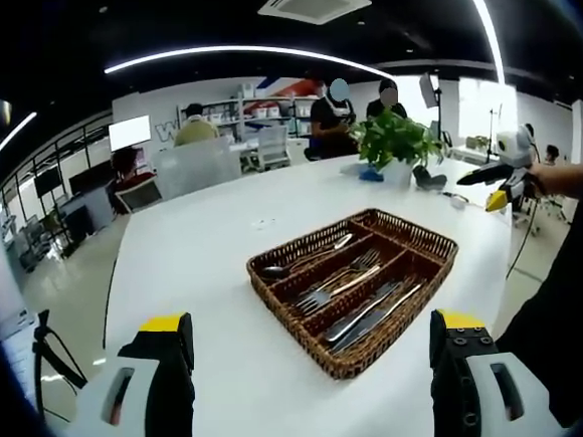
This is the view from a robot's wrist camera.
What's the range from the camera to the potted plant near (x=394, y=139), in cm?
70.5 centimetres or so.

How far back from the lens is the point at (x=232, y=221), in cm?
About 63.9 centimetres from the camera.

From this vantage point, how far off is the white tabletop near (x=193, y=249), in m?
About 0.505 metres.

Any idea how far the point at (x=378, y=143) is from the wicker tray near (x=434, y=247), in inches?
It's about 21.1 inches.

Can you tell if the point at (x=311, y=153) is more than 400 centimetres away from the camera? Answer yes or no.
No

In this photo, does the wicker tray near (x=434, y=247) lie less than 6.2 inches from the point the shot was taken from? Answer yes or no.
No

